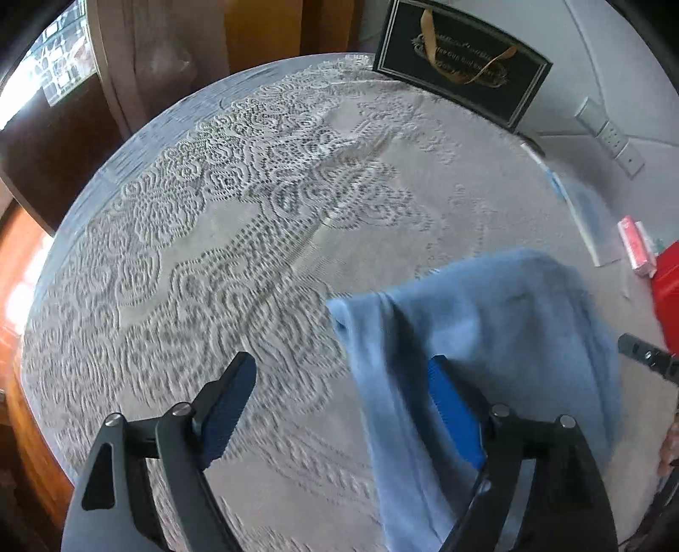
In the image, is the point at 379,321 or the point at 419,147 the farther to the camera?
the point at 419,147

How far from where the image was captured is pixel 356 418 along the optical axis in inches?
5.84

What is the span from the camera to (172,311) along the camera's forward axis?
0.160 m

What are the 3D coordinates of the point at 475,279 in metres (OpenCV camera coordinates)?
(0.074, -0.005, 0.129)

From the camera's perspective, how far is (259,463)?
0.426 ft

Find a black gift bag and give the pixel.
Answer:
(462, 63)

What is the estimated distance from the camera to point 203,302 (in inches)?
6.53

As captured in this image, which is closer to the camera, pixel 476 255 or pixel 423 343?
pixel 423 343

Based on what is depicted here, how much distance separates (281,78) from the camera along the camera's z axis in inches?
12.25

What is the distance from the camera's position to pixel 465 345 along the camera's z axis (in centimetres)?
11.8

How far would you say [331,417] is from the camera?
0.483 ft

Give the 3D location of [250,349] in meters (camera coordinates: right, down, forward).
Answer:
(-0.058, 0.039, 0.157)

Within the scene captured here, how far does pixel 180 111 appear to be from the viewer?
26.2cm

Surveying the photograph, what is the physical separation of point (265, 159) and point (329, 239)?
0.115 m

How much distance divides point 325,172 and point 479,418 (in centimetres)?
22.5

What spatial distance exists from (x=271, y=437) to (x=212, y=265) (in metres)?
0.127

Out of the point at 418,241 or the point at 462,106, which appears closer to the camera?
the point at 418,241

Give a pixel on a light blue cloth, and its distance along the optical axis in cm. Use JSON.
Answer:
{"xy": [487, 339], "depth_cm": 11.8}

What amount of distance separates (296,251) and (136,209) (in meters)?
0.175

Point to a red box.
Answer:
(668, 297)
